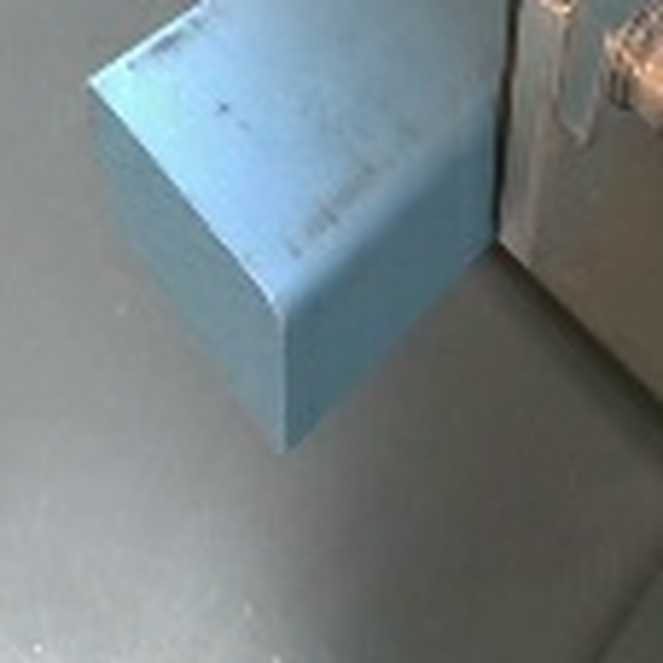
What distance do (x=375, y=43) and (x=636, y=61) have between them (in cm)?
3.5

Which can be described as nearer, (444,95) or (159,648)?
(444,95)

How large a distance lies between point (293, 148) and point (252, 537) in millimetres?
135

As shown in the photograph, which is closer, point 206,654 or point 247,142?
point 247,142

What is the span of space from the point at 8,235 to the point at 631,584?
19.1 cm

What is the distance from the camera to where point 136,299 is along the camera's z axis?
0.872ft

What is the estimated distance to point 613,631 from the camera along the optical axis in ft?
0.734

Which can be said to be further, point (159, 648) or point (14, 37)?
point (14, 37)

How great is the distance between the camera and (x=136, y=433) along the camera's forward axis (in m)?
0.248

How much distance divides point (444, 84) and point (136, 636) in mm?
147

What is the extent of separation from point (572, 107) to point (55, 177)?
0.684 ft

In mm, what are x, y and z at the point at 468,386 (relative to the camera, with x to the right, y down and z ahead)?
(38, 11, 252)

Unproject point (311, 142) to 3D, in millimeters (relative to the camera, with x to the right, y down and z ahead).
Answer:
(-2, -18, 115)

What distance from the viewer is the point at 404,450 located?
245 millimetres

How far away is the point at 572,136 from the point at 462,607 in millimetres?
132

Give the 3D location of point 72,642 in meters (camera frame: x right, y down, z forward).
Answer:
(-0.062, 0.056, 0.226)

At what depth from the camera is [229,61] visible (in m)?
0.122

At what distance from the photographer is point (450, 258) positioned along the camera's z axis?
125mm

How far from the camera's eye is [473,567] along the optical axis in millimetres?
231

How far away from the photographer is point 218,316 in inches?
4.60

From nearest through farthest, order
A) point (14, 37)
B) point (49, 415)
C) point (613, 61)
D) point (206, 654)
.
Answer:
point (613, 61)
point (206, 654)
point (49, 415)
point (14, 37)

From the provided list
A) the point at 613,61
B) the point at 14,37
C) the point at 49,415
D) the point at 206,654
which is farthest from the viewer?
the point at 14,37

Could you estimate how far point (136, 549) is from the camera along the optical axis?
23.5cm
